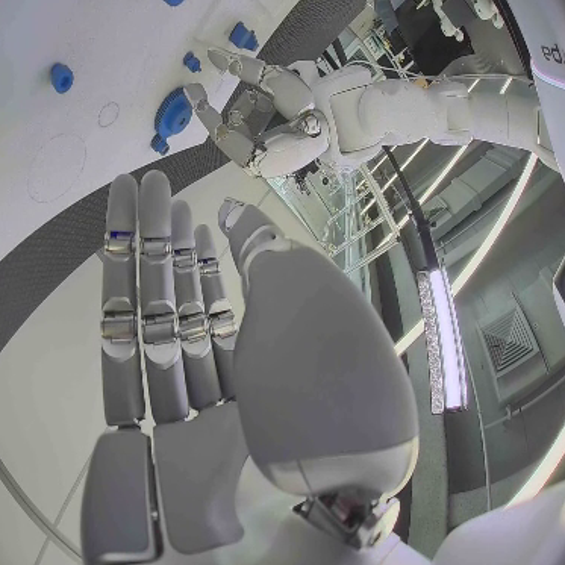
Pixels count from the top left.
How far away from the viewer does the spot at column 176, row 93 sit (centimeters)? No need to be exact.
18 centimeters.

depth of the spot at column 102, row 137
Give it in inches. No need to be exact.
5 inches.

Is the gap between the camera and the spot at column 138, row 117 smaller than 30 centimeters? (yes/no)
Yes.

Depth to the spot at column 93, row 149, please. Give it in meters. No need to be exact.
0.13 meters.

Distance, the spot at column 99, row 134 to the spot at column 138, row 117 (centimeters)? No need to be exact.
5 centimeters.

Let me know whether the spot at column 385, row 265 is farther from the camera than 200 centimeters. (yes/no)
Yes.

